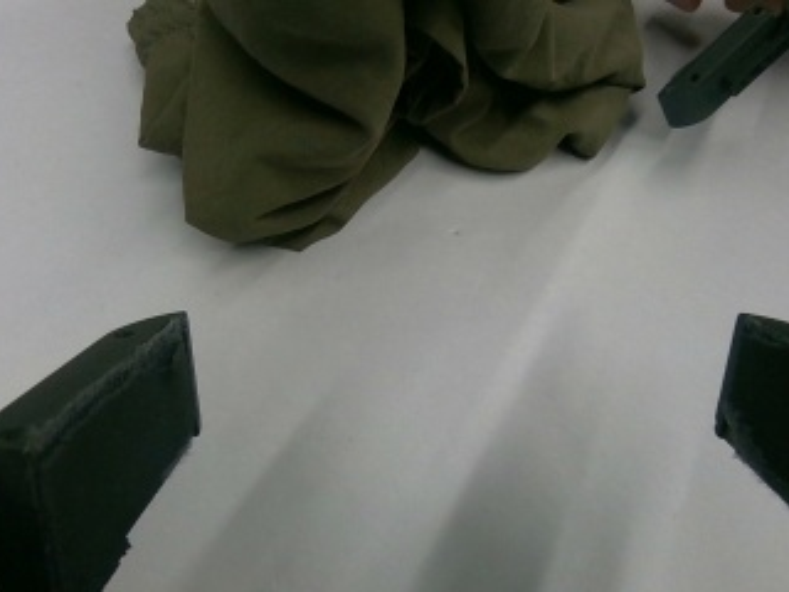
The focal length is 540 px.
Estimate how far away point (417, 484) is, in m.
0.127
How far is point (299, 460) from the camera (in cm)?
12.5
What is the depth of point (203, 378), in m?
0.133
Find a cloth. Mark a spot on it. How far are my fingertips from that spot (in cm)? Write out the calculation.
Where the fingertips would meet: at (454, 331), depth ≈ 11.4 cm
Cloth: at (380, 102), depth ≈ 12.3 cm
Ahead = object depth - fingertip depth = 12.3 - 11.4 = 0.9 cm
Right of the fingertips ≈ -1.6 cm
Down from the fingertips ≈ -5.2 cm
Distance = sqrt(ahead^2 + right^2 + down^2) = sqrt(0.9^2 + (-1.6)^2 + (-5.2)^2) = 5.5 cm
